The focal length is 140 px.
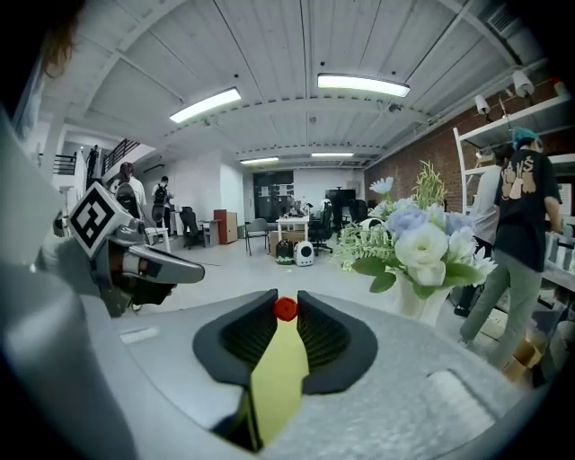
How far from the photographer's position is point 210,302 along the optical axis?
1.265 metres

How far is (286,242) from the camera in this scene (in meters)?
2.305

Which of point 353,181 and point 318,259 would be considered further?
point 353,181

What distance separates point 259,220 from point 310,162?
121.86 inches

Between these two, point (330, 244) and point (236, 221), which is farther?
point (236, 221)

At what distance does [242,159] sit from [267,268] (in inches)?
140.27

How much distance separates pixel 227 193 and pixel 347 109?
3617 mm

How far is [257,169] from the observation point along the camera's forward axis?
15.008 feet

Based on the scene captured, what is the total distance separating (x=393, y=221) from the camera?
10.6 cm

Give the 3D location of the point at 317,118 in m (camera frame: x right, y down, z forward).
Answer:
(0.608, -2.273, 2.343)

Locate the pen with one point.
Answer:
(286,309)

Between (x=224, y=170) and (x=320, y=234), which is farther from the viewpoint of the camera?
(x=224, y=170)

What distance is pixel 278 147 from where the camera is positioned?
3769 millimetres

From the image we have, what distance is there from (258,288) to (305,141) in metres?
3.753

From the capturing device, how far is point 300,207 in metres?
3.484

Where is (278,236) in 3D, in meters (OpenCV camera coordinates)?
(-0.169, 0.164, 2.460)

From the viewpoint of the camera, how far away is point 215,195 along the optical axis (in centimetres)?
351.7

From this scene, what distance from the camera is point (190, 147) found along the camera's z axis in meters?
2.996
